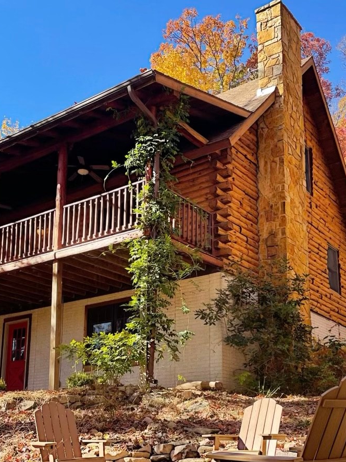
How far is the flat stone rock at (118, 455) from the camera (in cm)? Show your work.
Endpoints: (104, 458), (129, 454)
Real size: about 29.4 cm
Apparent size = sqrt((129 - 104)^2 + (458 - 454)^2) = 25 px
Focal length: about 660 px
Depth = focal length * real size / apparent size = 660 * 29.4 / 25 = 776.2 cm
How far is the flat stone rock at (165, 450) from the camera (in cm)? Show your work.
Endpoints: (153, 448), (173, 448)
Real size: about 25.5 cm
Apparent size = 173 - 153 = 20 px
Depth = focal length * real size / apparent size = 660 * 25.5 / 20 = 841.5 cm
